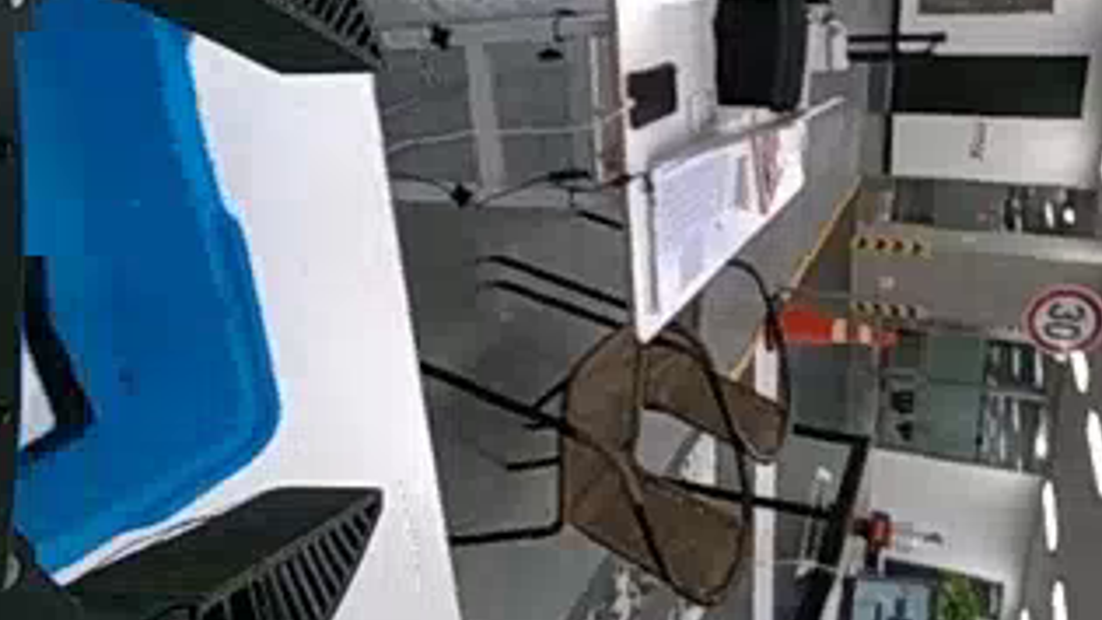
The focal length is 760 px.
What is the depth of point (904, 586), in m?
1.784
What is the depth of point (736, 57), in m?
1.360
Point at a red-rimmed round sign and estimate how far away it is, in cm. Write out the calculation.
Location: (1068, 317)
Opposite edges: (1067, 285), (1067, 352)
Span in pixels = 352 - 285 = 67 px
True span ~ 42.3 cm
Depth = focal length * true span / span in pixels = 760 * 42.3 / 67 = 479.8 cm
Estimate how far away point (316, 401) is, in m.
0.516
